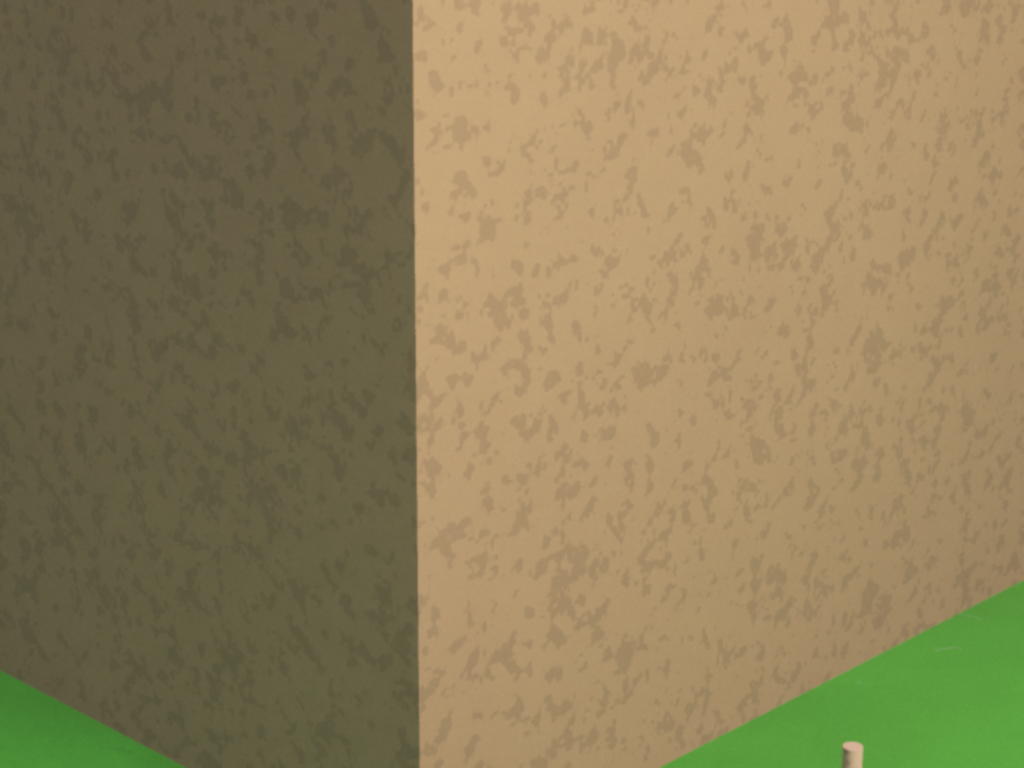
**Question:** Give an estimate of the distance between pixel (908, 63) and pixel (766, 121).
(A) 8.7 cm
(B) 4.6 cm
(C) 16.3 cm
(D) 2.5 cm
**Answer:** (B)

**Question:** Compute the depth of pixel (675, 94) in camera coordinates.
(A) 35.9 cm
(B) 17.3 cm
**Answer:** (A)

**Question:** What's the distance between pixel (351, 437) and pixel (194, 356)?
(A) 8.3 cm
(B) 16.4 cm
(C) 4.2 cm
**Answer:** (C)

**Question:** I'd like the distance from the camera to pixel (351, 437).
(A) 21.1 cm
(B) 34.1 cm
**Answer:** (B)

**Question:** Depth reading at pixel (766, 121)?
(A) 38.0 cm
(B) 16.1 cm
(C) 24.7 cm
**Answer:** (A)

